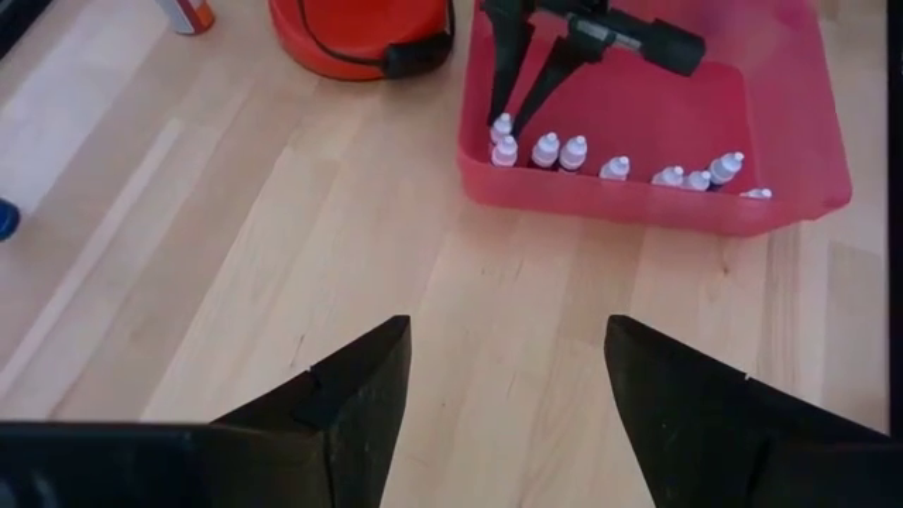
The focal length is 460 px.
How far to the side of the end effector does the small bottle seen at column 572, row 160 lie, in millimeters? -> 71 mm to the right
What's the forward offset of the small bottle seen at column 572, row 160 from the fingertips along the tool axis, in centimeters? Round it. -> 23 cm
